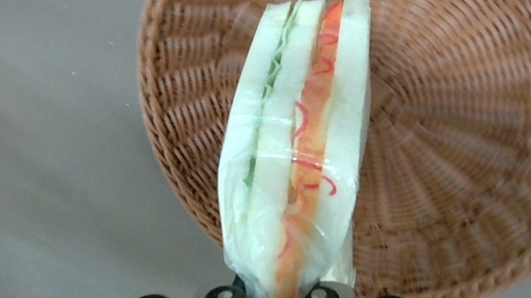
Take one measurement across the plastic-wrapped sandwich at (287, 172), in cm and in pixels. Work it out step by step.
Actual size ≈ 4.8 cm
Opposite edges: (219, 167), (358, 179)
Apparent size = √((358 − 219)² + (179 − 167)²) = 140 px
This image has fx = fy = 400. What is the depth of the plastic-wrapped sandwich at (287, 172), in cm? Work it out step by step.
Distance = focal length × actual size ÷ apparent size = 400 × 4.8 ÷ 140 = 13.7 cm
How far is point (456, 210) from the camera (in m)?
0.28
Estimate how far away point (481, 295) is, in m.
0.25
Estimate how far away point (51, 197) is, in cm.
38.1
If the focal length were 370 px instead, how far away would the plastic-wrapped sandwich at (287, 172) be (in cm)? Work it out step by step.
Distance = focal length × actual size ÷ apparent size = 370 × 4.8 ÷ 140 = 12.7 cm
